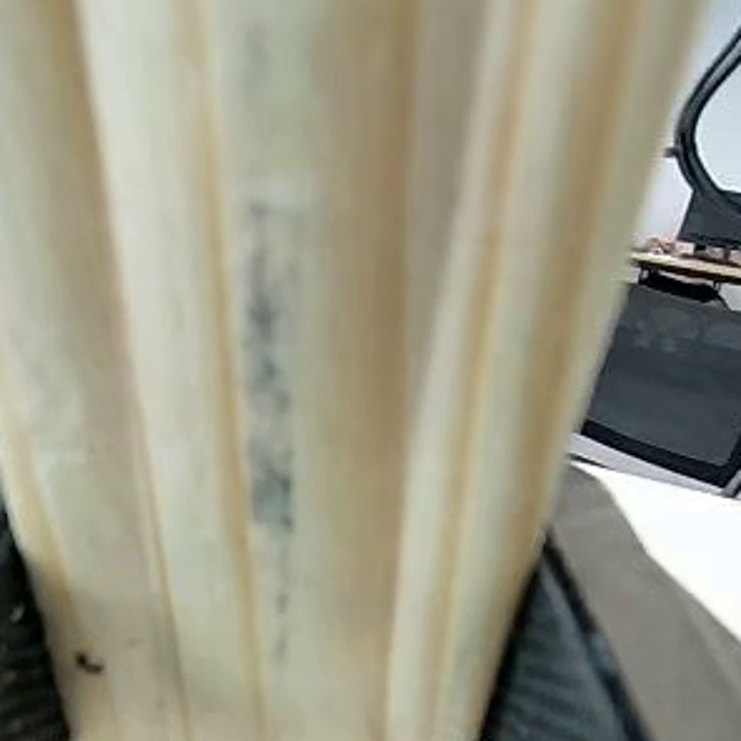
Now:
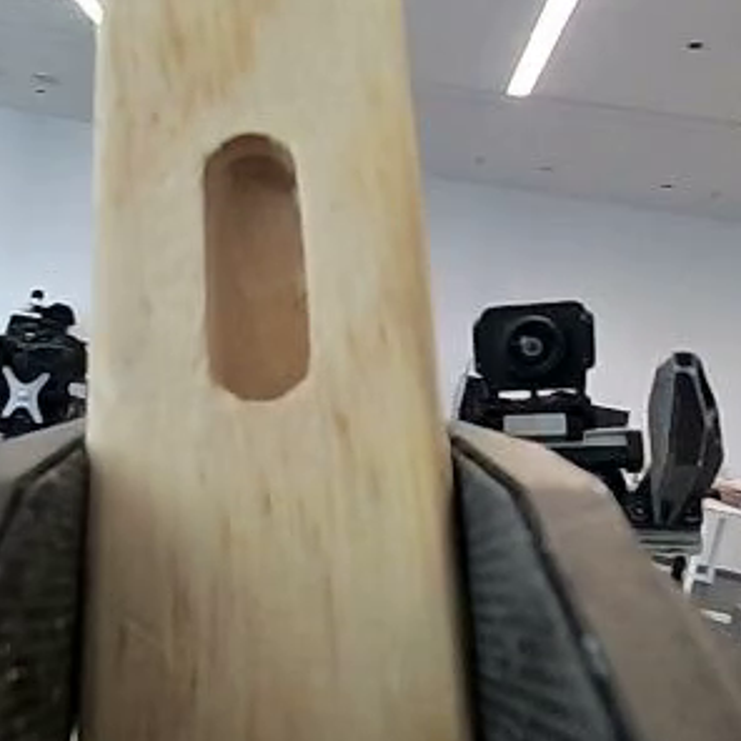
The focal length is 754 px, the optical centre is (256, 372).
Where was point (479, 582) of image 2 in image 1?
on the gripper
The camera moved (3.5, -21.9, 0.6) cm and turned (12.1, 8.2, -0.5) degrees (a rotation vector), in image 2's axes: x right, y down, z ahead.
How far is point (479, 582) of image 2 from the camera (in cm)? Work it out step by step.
Same point in image 1: it moves with the camera, so can't triangulate
Depth ≈ 7.7 cm
